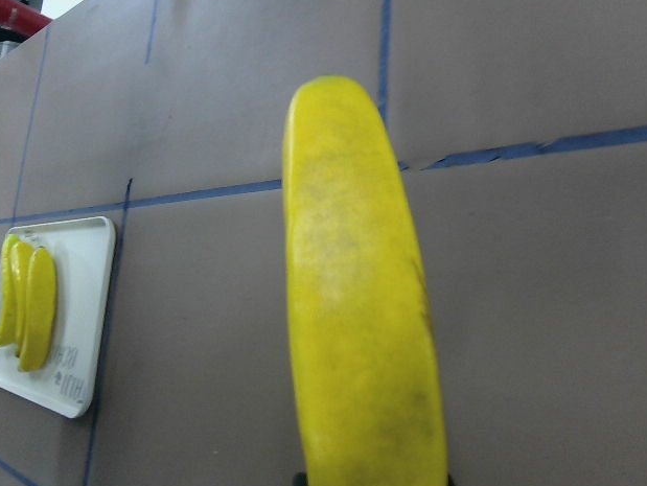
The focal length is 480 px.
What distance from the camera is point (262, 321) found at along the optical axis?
459 millimetres

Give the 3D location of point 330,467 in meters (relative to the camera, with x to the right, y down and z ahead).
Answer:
(0.002, 0.051, 0.109)

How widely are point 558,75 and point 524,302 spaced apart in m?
0.156

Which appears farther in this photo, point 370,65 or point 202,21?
point 202,21

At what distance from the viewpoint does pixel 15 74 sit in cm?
105.3

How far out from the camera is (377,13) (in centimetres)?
43.5

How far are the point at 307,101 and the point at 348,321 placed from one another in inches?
2.76

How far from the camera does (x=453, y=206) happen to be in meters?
0.358

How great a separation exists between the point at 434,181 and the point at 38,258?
640mm

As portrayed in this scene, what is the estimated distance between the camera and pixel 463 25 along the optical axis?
1.240ft

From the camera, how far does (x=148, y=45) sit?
27.27 inches

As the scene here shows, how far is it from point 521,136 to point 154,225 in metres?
0.446

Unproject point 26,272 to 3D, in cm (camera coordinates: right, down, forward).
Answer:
(-46.1, 4.6, 75.5)

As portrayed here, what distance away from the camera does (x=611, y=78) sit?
304 millimetres

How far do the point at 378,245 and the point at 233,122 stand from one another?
45.5cm

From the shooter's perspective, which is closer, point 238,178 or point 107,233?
point 238,178

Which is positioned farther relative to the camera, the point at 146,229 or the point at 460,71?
the point at 146,229

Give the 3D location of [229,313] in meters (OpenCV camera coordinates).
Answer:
(-0.095, 0.071, 0.491)

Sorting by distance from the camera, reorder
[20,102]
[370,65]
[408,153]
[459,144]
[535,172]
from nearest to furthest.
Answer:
[535,172] < [459,144] < [408,153] < [370,65] < [20,102]

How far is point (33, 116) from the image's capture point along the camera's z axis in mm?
934

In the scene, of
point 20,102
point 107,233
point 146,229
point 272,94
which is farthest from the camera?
point 20,102

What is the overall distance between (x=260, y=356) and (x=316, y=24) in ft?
1.086

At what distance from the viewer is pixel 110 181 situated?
2.286 ft
